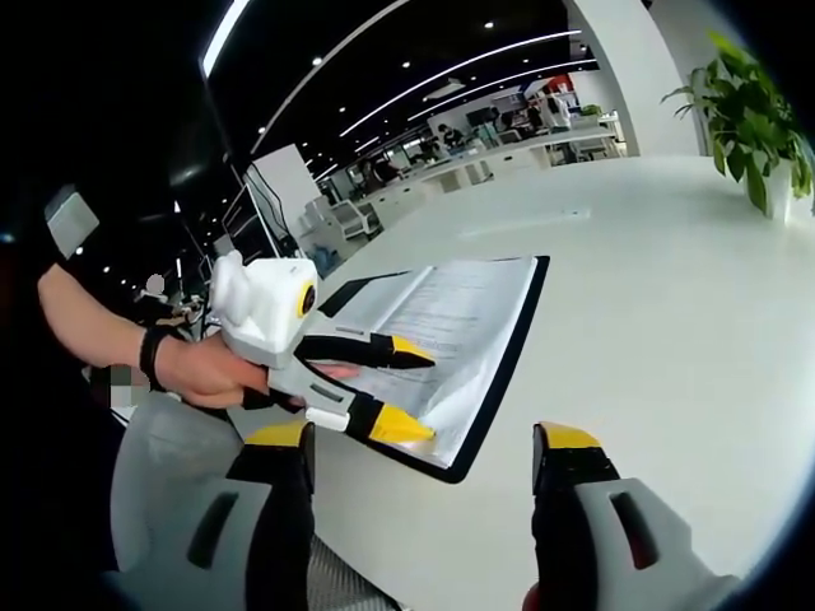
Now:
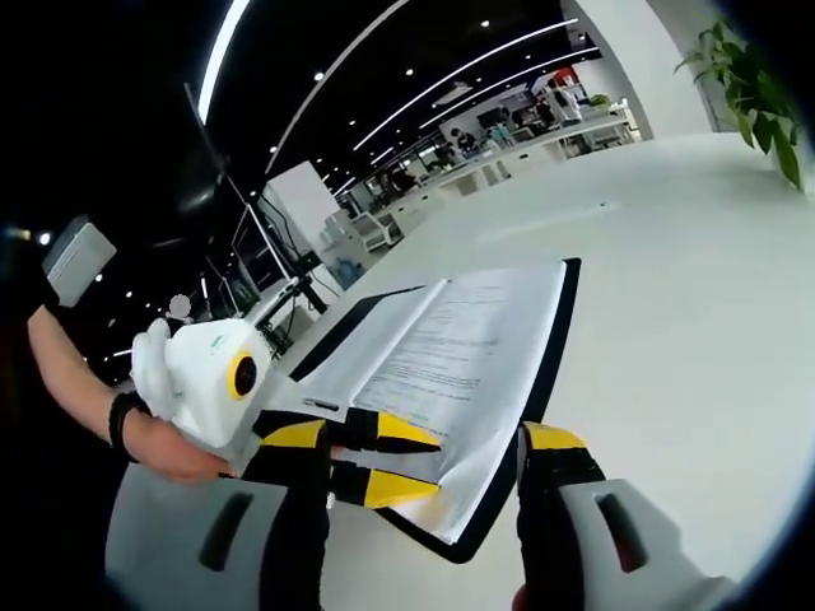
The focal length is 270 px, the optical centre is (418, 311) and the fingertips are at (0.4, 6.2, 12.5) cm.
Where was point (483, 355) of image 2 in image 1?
[465, 328]
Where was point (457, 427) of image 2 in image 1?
[445, 378]
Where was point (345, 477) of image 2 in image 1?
[362, 407]
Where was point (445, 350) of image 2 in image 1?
[432, 323]
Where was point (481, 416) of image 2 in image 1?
[465, 372]
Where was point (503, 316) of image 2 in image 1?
[482, 299]
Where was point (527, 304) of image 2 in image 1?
[502, 291]
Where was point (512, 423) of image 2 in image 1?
[488, 379]
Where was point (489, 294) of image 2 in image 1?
[470, 281]
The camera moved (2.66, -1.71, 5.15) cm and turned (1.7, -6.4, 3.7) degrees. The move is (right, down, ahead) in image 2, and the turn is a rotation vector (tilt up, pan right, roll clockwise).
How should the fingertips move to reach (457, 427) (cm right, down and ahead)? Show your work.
Match in image 1: (445, 378)
Lens distortion: too large to triangulate
Depth by eye: about 18.1 cm
Right of the camera: about 2.8 cm
Down from the camera: about 8.4 cm
Offset = (right, down, depth) - fingertips = (2.8, 8.4, 18.1) - (0.4, 6.2, 12.5) = (2.4, 2.2, 5.6) cm
Is that point where the fingertips would close? no
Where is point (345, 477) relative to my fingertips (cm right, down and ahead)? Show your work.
Match in image 1: (362, 407)
Lens distortion: too large to triangulate
Depth by eye: about 13.7 cm
Right of the camera: about -4.5 cm
Down from the camera: about 10.2 cm
Offset = (right, down, depth) - fingertips = (-4.5, 10.2, 13.7) - (0.4, 6.2, 12.5) = (-4.9, 4.0, 1.2) cm
Is that point where the fingertips would close? no
